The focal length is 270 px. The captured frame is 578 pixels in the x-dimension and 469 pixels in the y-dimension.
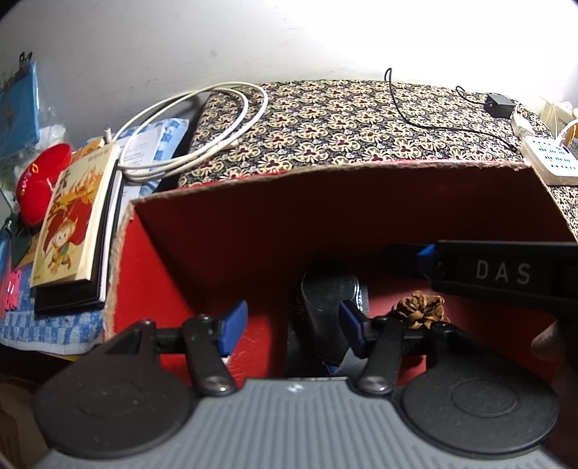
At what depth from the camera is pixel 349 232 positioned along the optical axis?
18.7 cm

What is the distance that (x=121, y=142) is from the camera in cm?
37.4

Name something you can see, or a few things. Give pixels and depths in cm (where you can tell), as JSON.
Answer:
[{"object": "illustrated paperback book", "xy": [74, 224], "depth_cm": 24.5}, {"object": "brown pine cone", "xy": [421, 307], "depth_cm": 18.0}, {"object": "white power strip", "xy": [551, 162]}, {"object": "coiled white cable", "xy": [202, 119]}, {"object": "black cord", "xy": [431, 127]}, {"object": "red cardboard box", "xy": [231, 238], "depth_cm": 17.2}]

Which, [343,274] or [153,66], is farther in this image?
[153,66]

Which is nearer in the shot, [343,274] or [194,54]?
[343,274]

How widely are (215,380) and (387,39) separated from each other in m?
0.546

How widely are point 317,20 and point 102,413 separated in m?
0.522

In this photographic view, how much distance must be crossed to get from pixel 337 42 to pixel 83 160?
46.6 centimetres

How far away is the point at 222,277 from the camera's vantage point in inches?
8.43

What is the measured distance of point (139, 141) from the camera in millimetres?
378

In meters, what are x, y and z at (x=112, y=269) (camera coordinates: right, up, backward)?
(-0.089, -0.014, -0.107)

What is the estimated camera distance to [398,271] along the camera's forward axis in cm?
14.4

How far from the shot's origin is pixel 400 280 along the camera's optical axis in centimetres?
22.9

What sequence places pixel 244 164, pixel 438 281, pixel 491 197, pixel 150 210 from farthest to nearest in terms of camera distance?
1. pixel 244 164
2. pixel 491 197
3. pixel 150 210
4. pixel 438 281

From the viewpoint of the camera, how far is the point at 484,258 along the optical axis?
0.225ft

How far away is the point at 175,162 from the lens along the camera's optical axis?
1.002 ft

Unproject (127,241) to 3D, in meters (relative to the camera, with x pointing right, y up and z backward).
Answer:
(-0.089, -0.001, -0.120)

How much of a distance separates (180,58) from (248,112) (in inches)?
7.60
